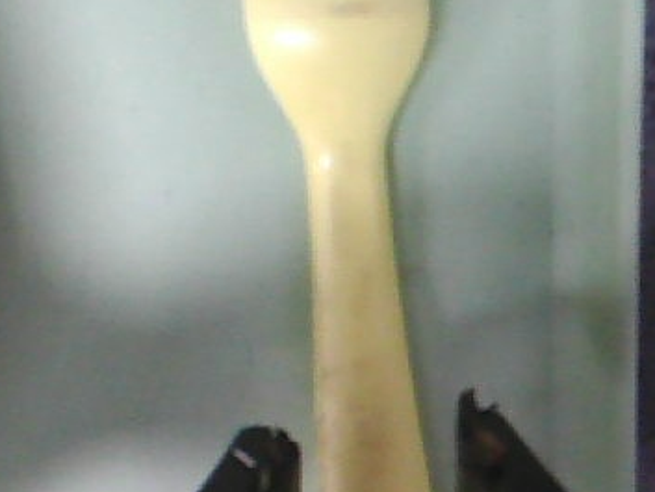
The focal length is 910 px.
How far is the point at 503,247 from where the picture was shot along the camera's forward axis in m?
0.14

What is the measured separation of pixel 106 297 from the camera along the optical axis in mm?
139

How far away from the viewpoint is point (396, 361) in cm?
14.1

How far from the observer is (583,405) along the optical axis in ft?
0.47

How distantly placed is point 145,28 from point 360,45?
1.24 inches

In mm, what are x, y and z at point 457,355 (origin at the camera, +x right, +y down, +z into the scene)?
(21, 17, 145)

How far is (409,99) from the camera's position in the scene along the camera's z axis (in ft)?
0.46

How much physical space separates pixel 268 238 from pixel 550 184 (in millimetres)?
45

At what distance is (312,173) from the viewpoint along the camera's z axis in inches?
5.36

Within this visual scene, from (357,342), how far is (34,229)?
0.05m

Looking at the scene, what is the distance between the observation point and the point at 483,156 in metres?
0.14

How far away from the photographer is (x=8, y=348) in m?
0.14

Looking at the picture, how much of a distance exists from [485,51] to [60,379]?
82mm

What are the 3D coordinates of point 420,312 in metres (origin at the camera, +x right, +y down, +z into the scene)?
(0.015, 0.011, 0.144)

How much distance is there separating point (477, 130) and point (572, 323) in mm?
34

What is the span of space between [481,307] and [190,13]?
0.06 metres

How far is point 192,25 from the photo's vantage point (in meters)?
0.14

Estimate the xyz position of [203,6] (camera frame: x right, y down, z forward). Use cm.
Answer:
(-1.8, -3.5, 13.5)
